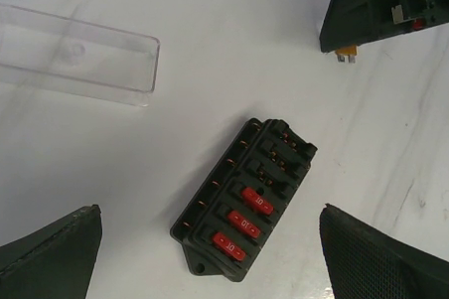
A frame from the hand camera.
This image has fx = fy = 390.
the fuse box major axis length = 10.4 centimeters
the fuse box depth from viewpoint = 21.7 centimeters
the fuse box grasp width = 4.9 centimeters
